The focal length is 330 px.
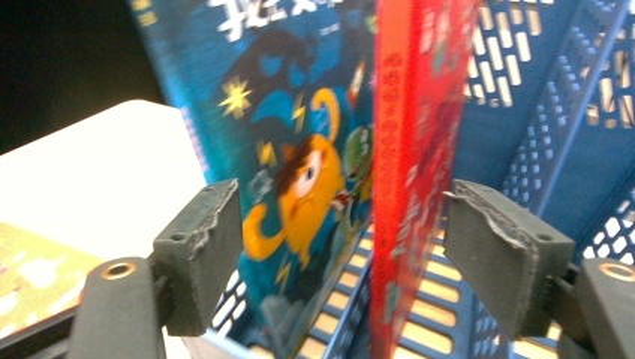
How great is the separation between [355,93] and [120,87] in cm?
159.9

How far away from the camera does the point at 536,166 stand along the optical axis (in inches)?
8.36

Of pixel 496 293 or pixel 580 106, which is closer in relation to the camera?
pixel 496 293

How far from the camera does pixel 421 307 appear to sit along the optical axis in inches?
10.78

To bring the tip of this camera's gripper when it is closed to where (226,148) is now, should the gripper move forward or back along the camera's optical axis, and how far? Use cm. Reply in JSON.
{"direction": "forward", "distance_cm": 3.1}

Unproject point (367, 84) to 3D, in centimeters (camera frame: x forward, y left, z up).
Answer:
(27.5, -4.3, 8.0)

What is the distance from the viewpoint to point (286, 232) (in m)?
0.20

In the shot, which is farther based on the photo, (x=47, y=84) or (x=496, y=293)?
(x=47, y=84)

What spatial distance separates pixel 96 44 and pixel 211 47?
1637 mm

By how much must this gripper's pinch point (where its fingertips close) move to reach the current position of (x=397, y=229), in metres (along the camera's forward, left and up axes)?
(0.036, -0.028, -0.016)

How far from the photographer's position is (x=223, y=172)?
0.14m

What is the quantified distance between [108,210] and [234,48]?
1.058ft

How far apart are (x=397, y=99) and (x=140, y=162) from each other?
1.423 ft

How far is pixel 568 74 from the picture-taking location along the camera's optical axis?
19.7cm

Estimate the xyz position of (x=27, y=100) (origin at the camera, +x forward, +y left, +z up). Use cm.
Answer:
(125.1, 111.8, 30.5)

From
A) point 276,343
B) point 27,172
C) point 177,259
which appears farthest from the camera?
point 27,172

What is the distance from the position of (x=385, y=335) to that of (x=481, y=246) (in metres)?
0.13

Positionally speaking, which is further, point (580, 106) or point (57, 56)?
point (57, 56)

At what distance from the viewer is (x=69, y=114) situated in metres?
1.40

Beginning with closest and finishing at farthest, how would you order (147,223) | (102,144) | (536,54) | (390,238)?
(390,238)
(536,54)
(147,223)
(102,144)

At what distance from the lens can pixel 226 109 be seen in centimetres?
14.0

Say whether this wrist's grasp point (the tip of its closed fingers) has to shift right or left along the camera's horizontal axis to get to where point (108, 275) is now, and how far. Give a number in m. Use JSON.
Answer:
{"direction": "left", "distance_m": 0.048}

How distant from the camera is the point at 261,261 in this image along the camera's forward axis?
0.591 feet

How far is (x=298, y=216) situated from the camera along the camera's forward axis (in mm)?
209

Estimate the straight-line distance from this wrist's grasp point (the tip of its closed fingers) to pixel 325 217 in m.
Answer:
0.14

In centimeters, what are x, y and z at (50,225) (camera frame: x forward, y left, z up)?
(35.1, 29.0, -5.0)

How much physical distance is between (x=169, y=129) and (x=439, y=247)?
43.9cm
